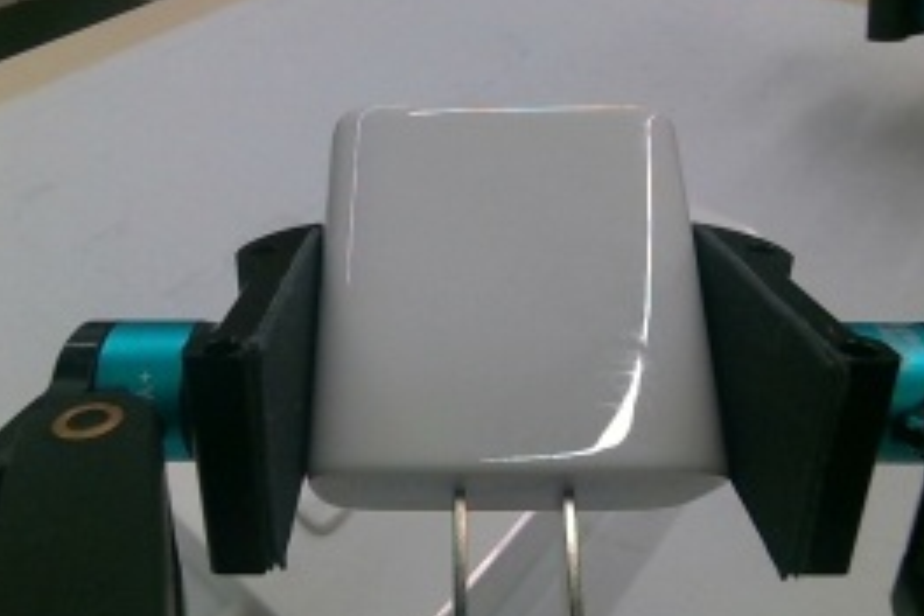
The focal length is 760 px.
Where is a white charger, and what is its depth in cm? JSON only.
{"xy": [516, 390], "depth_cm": 9.2}
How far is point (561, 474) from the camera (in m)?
0.088
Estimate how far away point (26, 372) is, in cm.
27.3
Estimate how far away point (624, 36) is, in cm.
49.2
